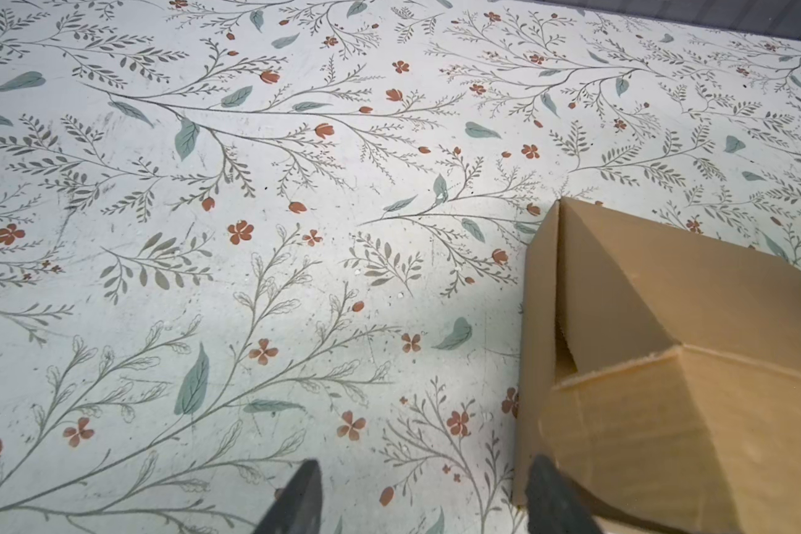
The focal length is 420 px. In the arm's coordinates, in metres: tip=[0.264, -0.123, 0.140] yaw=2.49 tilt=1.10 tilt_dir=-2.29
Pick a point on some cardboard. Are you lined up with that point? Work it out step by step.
Cardboard: pixel (750, 427)
Where the gripper would land if it went straight down: (378, 530)
Offset right in the picture ≈ 0.079 m
Offset up in the picture ≈ 0.011 m
Picture right, in the arm's axes = (cos(yaw), sin(yaw)) = (cos(2.49), sin(2.49)) = (-0.795, 0.606)
Picture up, in the arm's axes = (-sin(yaw), cos(yaw)) = (-0.606, -0.795)
Move = offset right × picture right + offset up × picture up = 0.079 × (-0.795, 0.606) + 0.011 × (-0.606, -0.795) = (-0.069, 0.039) m
Goal = tip + move = (0.264, -0.123) + (-0.069, 0.039) = (0.195, -0.084) m
Length of the move = √((-0.069)² + 0.039²) = 0.079 m
Lined up (within 0.02 m)? 0.079 ≥ 0.02, so no
